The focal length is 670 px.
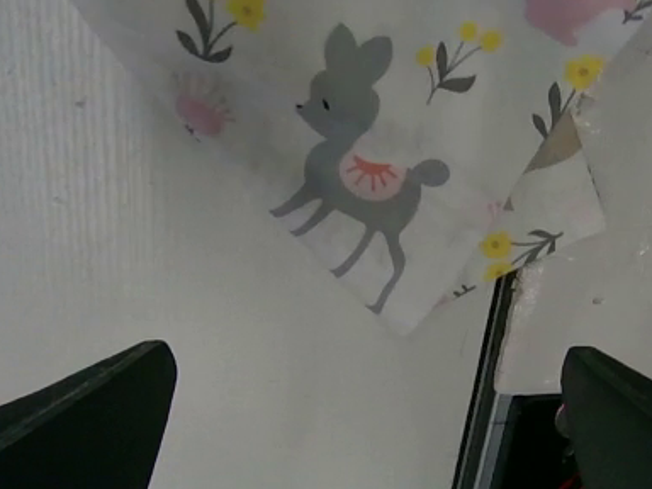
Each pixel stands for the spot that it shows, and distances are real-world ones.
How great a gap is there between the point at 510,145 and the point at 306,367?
131mm

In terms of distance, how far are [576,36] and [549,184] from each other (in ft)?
0.201

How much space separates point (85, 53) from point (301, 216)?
95 millimetres

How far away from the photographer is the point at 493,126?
268 millimetres

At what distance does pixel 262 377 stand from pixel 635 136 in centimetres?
19.5

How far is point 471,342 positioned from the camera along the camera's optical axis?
0.308 meters

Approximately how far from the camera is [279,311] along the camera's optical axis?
0.932 ft

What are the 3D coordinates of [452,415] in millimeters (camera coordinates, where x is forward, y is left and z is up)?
(323, -63, -85)

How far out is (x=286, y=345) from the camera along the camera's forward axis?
0.955 feet

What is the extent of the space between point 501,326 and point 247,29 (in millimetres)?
174

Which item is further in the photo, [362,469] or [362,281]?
[362,469]

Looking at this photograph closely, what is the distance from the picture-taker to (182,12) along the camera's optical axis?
0.768 ft

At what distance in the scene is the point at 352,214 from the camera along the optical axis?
0.273 meters

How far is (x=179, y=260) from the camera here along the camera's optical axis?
26.8 centimetres

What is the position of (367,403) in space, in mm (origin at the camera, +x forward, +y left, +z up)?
(311, -20, -75)

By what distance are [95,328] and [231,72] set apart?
11.5 cm

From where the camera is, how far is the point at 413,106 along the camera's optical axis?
0.852 feet

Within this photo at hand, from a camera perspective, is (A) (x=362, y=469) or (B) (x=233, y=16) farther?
(A) (x=362, y=469)

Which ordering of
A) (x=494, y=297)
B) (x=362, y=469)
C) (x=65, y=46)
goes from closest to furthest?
(x=65, y=46), (x=494, y=297), (x=362, y=469)

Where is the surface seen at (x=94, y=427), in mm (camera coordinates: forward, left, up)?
(115, 39, -31)

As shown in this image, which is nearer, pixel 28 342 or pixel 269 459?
pixel 28 342

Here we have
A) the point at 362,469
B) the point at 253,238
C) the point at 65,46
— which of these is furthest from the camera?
the point at 362,469

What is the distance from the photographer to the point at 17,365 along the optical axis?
273 millimetres
